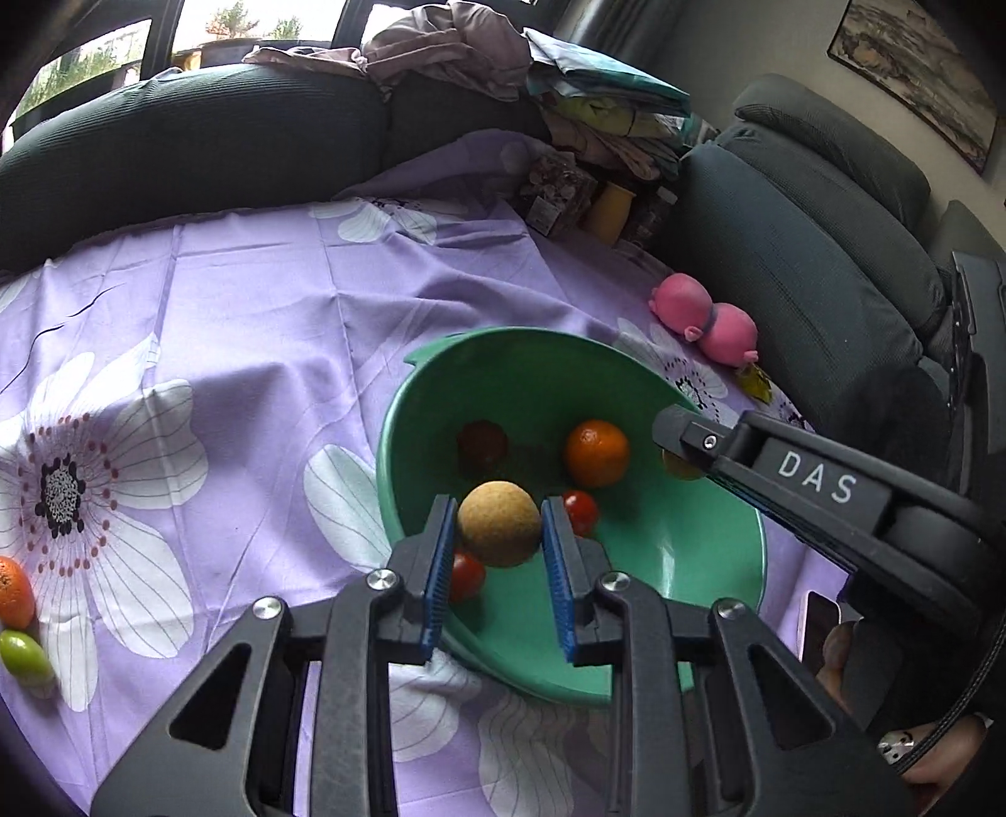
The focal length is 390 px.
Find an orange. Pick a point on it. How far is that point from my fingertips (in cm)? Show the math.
Where the fingertips would meet: pixel (503, 512), depth ≈ 13.1 cm
Orange: pixel (595, 455), depth ≈ 22.6 cm
Forward = object depth − fingertip depth = 22.6 − 13.1 = 9.5 cm
Right of the fingertips ≈ 5.5 cm
Down from the fingertips ≈ -0.9 cm
Distance = √(forward² + right² + down²) = √(9.5² + 5.5² + (-0.9)²) = 11.0 cm
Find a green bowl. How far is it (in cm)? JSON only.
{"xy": [683, 537], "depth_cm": 21.4}
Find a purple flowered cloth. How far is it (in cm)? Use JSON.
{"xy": [204, 378], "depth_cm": 17.2}
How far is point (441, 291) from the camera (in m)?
0.320
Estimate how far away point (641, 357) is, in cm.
37.8
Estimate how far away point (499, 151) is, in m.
0.471
